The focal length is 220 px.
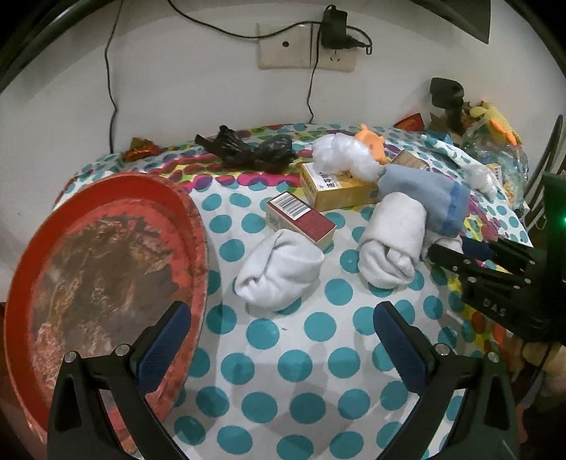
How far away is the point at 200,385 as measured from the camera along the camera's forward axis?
123 mm

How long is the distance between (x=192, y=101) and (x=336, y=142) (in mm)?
257

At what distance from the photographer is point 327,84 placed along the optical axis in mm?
308

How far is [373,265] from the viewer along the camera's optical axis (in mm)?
160

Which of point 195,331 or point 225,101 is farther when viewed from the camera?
point 225,101

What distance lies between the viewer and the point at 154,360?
66 mm

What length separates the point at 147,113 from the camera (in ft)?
0.89

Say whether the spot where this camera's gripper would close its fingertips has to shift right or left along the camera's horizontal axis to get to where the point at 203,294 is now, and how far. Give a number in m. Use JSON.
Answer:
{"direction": "left", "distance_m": 0.049}

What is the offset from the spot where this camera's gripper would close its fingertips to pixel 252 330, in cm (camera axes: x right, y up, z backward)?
(-2.2, -3.2, -2.2)

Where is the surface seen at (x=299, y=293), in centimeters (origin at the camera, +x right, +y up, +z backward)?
(1.2, -3.7, -14.8)

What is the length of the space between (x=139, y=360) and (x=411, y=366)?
103 millimetres

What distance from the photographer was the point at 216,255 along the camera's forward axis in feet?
0.63

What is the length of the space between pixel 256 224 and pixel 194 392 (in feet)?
0.53

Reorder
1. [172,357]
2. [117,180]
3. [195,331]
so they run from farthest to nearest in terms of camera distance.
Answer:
[117,180], [195,331], [172,357]

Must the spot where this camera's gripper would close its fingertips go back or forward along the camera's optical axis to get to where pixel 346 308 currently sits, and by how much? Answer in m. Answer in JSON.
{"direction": "forward", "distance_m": 0.032}

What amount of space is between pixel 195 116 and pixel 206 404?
39.0 centimetres

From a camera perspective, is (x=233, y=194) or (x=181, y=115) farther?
(x=181, y=115)

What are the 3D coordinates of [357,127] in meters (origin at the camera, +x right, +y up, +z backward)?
(0.149, 0.224, -0.373)

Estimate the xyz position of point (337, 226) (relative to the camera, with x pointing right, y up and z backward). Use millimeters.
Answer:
(56, 14, -215)

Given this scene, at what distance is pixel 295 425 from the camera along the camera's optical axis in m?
0.11

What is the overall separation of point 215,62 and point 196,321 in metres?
0.35

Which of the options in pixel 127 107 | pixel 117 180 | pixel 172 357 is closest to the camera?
pixel 172 357

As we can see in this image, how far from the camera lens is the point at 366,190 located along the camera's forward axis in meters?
0.22

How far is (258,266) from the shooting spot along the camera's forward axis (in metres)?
0.14

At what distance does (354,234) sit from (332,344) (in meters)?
0.11

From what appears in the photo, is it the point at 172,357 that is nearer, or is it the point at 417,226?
the point at 172,357

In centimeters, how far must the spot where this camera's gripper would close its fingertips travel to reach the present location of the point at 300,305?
4.1
